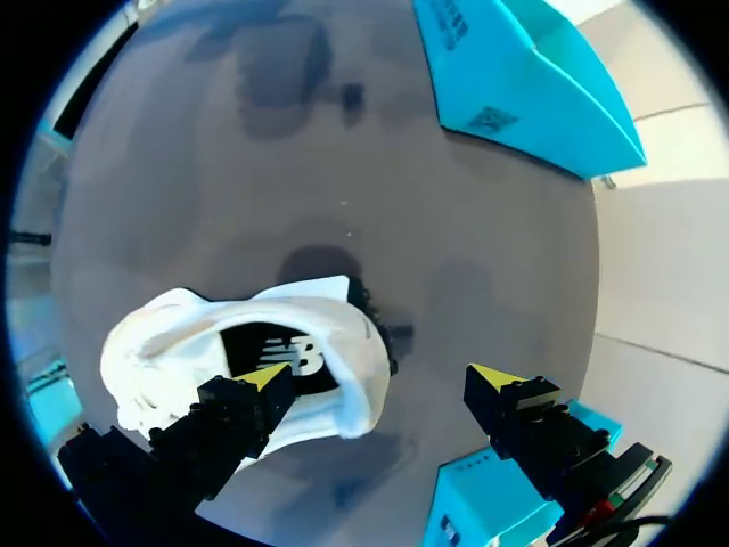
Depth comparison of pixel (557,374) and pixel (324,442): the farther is pixel (557,374).
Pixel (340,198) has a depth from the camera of 19.4 centimeters.
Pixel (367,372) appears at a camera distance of 10.1 centimeters.
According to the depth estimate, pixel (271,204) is 18.0 centimeters from the camera.
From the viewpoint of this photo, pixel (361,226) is 20.0 centimeters away.
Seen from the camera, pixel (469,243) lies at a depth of 22.5 centimeters.
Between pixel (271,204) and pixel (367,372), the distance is 15.7 centimeters.
